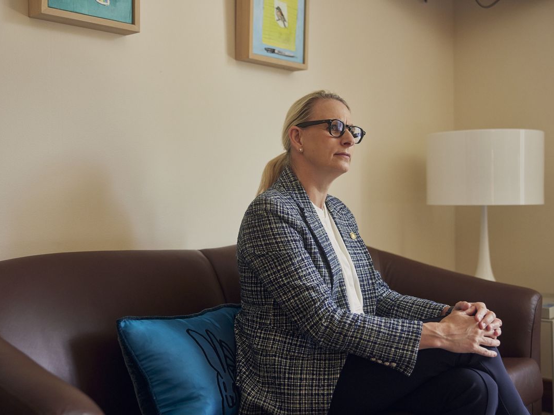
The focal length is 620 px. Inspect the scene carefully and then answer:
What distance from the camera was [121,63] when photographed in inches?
80.5

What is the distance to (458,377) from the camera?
1.59 m

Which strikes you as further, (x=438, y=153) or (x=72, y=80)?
(x=438, y=153)

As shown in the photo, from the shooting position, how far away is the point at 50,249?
1870mm

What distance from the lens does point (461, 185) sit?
2889 millimetres

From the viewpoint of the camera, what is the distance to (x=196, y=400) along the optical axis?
1.53 meters

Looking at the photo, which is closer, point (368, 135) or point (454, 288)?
point (454, 288)

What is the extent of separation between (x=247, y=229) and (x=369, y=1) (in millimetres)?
1822

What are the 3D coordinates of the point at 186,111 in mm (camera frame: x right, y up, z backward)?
(-330, 348, -2245)

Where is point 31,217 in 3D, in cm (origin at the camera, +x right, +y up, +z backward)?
(-72, -3, -183)

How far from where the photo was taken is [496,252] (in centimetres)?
351

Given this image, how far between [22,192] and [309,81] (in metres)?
1.40

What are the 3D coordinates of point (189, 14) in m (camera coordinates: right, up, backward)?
(-0.32, 0.70, -2.24)

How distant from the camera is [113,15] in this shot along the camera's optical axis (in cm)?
195

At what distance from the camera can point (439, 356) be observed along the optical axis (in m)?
1.63

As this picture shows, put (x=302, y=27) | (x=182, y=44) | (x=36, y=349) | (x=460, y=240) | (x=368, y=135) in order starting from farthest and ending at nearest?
(x=460, y=240) > (x=368, y=135) > (x=302, y=27) > (x=182, y=44) > (x=36, y=349)

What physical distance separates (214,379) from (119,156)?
0.83 m

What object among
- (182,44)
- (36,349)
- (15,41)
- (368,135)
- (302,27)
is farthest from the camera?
(368,135)

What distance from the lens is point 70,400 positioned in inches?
41.4

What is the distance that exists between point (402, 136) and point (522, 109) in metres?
0.70

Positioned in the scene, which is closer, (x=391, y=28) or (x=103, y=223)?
(x=103, y=223)

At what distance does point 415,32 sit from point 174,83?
5.68 feet

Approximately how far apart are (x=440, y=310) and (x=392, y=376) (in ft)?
1.47
